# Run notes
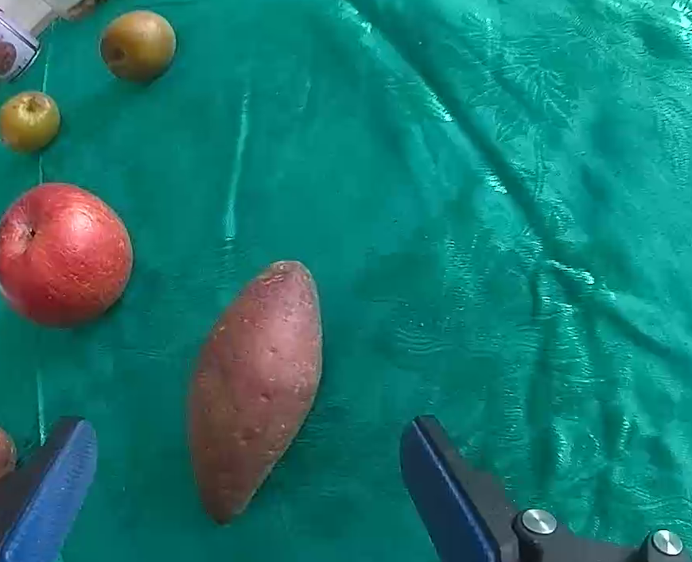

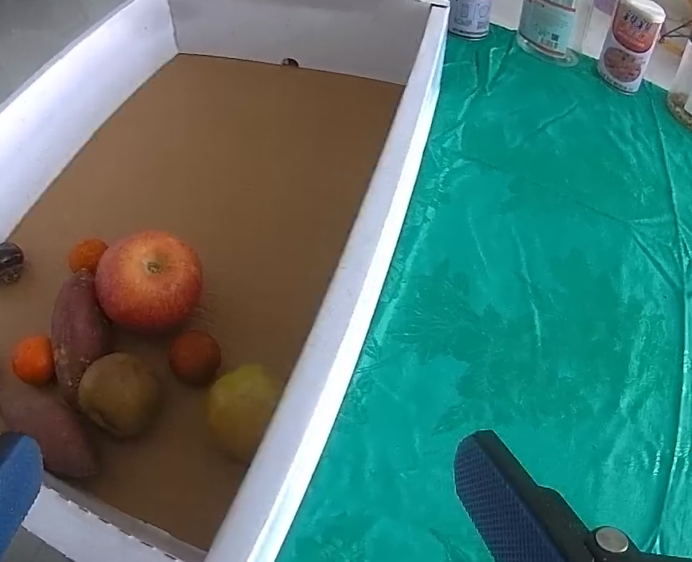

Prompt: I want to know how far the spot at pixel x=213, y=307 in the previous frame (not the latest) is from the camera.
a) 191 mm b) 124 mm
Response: a

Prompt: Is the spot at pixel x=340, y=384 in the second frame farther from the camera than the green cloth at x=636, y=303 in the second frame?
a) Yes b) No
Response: b

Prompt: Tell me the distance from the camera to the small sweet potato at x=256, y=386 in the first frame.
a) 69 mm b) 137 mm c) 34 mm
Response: b

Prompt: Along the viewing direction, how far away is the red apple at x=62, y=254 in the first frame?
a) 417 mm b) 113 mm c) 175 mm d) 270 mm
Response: c

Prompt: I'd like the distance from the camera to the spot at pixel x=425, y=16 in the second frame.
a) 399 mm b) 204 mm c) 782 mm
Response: a

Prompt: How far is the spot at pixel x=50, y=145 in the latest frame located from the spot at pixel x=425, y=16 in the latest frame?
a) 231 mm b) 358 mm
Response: b

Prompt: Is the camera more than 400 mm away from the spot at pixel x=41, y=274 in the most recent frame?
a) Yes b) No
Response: b

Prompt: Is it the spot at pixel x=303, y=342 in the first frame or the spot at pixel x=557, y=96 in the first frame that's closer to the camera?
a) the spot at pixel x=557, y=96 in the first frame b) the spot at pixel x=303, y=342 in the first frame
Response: b

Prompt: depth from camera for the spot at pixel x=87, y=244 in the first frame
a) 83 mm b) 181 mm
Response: b

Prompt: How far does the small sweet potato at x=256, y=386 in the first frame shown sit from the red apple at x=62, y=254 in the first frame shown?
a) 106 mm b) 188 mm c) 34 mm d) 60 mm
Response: a

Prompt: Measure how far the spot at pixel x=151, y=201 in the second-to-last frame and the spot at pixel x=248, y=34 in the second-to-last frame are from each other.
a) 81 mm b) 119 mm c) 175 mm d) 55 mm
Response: b

